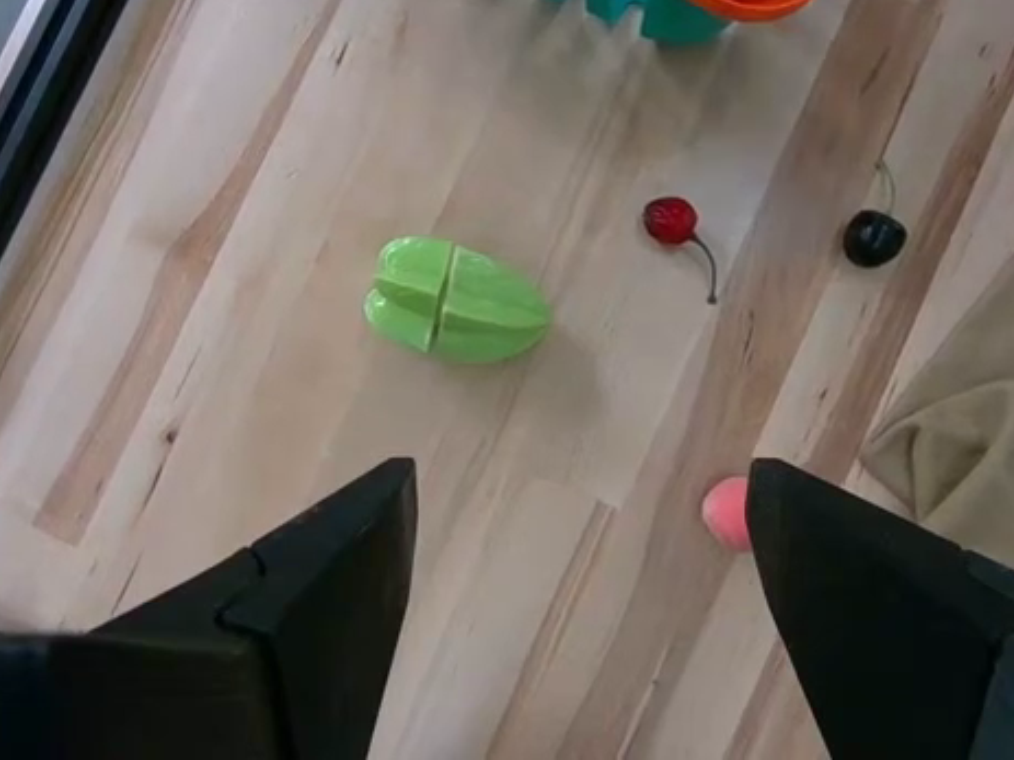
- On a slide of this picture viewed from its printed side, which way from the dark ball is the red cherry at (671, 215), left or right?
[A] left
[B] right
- A
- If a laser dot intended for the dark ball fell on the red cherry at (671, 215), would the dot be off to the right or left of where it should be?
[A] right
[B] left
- B
